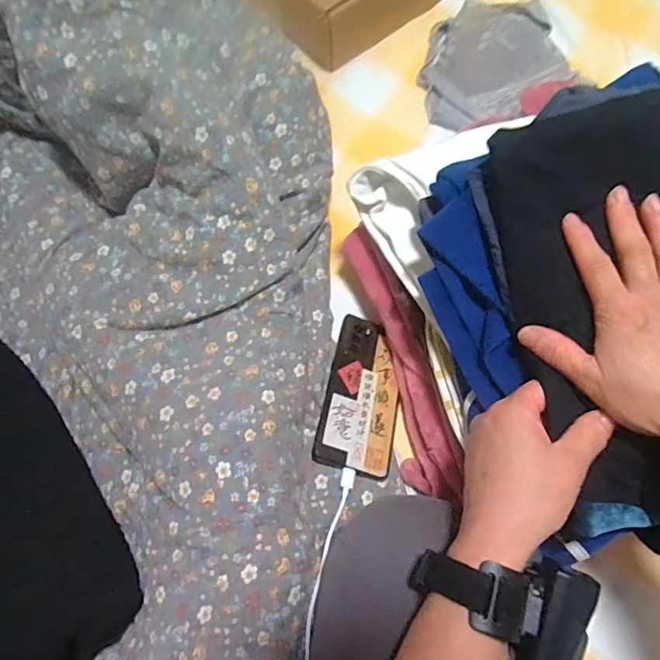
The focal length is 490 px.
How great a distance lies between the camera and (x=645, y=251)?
0.328 metres

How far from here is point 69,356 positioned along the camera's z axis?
0.450m

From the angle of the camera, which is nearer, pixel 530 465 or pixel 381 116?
pixel 530 465

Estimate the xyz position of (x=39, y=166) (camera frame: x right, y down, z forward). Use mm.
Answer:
(-319, -179, 536)

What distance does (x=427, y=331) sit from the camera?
0.432m

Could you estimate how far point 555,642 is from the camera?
28.2 centimetres

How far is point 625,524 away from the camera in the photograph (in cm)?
31.5

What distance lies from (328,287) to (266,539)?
263 millimetres

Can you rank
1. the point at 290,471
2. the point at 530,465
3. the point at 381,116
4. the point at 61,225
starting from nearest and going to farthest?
1. the point at 530,465
2. the point at 290,471
3. the point at 61,225
4. the point at 381,116

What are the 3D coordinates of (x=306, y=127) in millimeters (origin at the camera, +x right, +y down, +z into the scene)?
(-24, -207, 500)

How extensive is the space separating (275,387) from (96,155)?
0.903 feet

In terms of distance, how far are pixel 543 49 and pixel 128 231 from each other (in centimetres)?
54.8

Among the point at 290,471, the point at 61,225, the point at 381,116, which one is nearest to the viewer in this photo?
the point at 290,471

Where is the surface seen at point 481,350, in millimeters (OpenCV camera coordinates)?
(118, 16, 381)

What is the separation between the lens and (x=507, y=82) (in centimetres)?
62.0

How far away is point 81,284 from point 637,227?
0.451 meters

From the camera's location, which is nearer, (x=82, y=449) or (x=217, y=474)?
(x=217, y=474)

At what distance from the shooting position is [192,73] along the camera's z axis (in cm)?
42.1

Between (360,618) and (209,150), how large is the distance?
1.237ft

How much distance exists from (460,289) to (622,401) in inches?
5.39

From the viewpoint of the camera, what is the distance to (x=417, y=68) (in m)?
0.669

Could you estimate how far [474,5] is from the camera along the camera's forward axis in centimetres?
68.8
